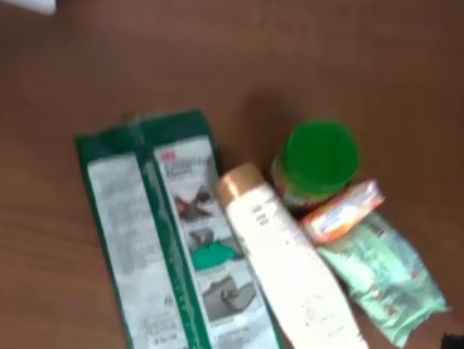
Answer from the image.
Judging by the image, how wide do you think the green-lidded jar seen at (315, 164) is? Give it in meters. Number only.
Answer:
0.084
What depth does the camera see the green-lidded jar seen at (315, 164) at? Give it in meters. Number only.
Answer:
0.429
